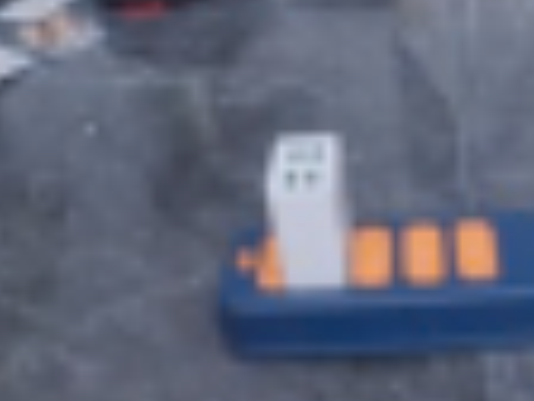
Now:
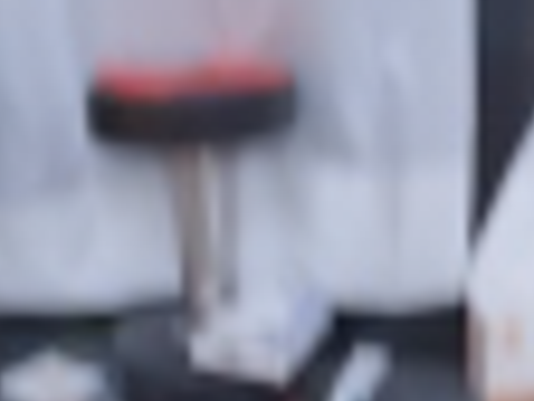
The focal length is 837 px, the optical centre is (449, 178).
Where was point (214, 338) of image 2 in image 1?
out of view
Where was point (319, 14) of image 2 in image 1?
out of view
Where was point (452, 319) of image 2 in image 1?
out of view
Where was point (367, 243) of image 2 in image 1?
out of view
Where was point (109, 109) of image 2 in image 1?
out of view
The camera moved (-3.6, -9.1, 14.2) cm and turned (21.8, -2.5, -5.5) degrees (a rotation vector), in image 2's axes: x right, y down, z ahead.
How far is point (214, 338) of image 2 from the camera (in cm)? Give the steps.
In image 1: out of view, so can't triangulate
Estimated depth ≈ 60.9 cm
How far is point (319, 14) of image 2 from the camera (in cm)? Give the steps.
In image 1: out of view, so can't triangulate
Estimated depth ≈ 62.0 cm
